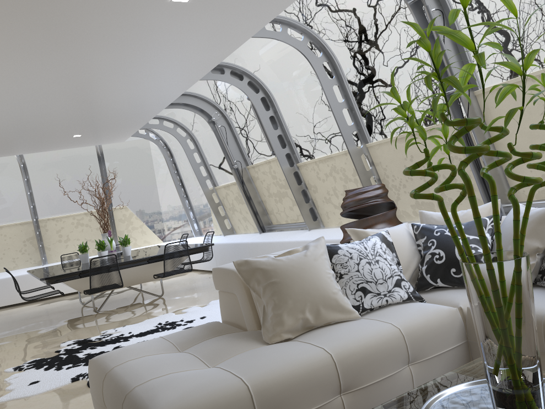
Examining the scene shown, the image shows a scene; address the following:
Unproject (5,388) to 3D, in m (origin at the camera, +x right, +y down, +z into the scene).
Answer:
(-2.37, 1.63, 4.34)

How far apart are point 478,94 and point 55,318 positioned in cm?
684

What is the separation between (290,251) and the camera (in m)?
3.01

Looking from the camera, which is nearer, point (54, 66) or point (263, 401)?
point (263, 401)

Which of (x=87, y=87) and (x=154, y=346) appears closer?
(x=154, y=346)

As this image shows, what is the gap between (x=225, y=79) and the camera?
679 cm

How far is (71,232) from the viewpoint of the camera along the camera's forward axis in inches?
425

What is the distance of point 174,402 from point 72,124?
6278 millimetres

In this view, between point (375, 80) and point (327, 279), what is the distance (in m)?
3.28

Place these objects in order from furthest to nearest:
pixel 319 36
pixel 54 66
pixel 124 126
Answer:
pixel 124 126 → pixel 319 36 → pixel 54 66

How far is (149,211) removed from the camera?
37.1 ft

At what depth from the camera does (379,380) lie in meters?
2.44

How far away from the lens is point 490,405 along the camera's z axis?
166cm

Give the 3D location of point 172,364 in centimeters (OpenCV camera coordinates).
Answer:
(-52, 83, 254)

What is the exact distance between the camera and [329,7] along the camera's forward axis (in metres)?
5.14

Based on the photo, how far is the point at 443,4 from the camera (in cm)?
438

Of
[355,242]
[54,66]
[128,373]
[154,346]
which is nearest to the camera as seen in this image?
[128,373]

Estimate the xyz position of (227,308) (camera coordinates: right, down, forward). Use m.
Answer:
(-0.31, 0.72, 3.38)

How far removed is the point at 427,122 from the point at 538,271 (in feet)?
8.59

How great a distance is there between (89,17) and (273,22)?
225 centimetres

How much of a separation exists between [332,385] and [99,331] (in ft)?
15.2

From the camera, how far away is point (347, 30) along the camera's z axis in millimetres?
5346

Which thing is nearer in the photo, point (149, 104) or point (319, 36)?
point (319, 36)
